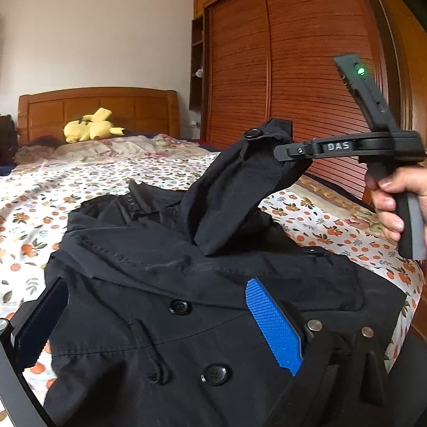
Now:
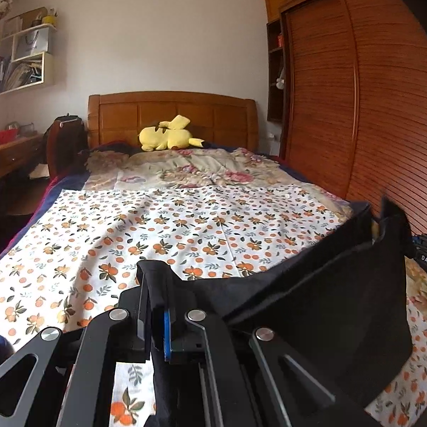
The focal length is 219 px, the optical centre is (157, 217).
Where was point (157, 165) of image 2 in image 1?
[79, 153]
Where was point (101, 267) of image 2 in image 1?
[15, 215]
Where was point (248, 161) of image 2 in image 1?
[168, 144]
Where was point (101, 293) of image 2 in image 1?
[12, 232]
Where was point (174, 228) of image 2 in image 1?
[85, 187]
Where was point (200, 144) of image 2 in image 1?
[120, 132]
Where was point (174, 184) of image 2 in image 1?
[92, 163]
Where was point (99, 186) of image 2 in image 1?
[24, 172]
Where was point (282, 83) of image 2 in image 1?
[202, 72]
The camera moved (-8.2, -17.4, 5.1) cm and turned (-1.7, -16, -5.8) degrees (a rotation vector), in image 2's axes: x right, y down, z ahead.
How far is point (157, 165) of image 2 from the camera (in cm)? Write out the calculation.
In image 1: (79, 153)
Lens distortion: too large to triangulate
Depth by eye: about 141.5 cm
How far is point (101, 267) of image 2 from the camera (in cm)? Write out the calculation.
In image 1: (15, 215)
Lens distortion: too large to triangulate
Depth by eye: about 51.2 cm
